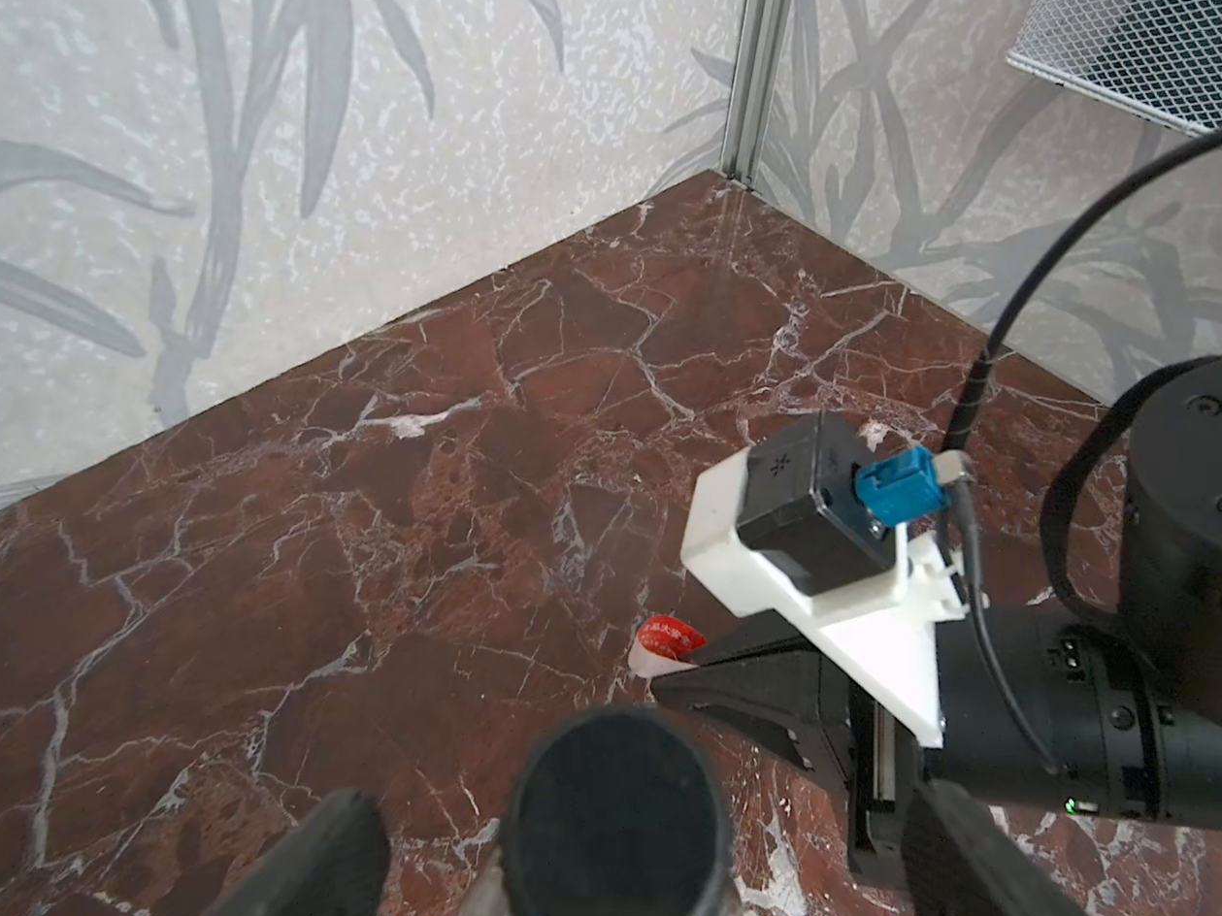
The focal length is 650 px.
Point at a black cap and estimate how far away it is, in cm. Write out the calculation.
Position in the image: (618, 832)
Edges: (501, 863), (729, 829)
Apparent span = sqrt((729 - 501)^2 + (863 - 829)^2) = 231 px
True span: about 2.7 cm
Distance = focal length * true span / apparent span = 650 * 2.7 / 231 = 7.6 cm
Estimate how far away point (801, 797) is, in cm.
33.6
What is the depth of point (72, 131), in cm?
34.9
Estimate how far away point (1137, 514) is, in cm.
14.7
